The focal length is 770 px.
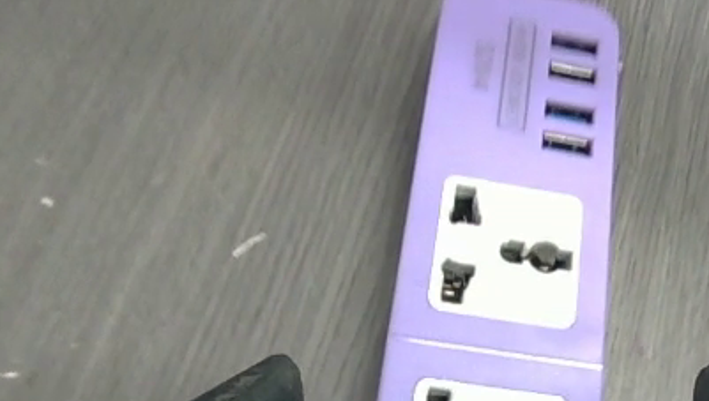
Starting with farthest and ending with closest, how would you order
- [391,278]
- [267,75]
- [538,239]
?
[267,75]
[391,278]
[538,239]

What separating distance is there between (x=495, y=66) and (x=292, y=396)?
9.9cm

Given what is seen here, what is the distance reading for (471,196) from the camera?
17.9 centimetres

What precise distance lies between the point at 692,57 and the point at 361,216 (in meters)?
0.122

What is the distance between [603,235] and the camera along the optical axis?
17.4 centimetres

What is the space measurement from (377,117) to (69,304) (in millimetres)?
93

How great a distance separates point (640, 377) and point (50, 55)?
181mm

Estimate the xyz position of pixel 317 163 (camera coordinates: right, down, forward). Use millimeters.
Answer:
(-9, -10, 218)

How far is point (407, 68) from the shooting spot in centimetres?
23.3

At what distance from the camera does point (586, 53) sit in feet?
0.650

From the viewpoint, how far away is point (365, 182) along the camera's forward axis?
215 mm

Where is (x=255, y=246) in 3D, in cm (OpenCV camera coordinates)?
(-2.4, 1.2, 20.6)

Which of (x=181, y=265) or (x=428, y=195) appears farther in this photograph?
(x=181, y=265)

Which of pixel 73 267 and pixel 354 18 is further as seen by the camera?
pixel 354 18

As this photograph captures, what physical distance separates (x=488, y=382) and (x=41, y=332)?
4.24 inches

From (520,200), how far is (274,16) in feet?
0.332

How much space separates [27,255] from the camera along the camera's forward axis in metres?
0.204

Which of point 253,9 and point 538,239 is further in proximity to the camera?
point 253,9

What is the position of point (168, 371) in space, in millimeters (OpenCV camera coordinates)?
(-43, 41, 191)

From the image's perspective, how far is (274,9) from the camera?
24.1 cm

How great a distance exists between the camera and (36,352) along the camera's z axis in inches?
7.60

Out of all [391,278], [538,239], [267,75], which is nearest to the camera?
[538,239]

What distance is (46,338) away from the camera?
0.195 meters
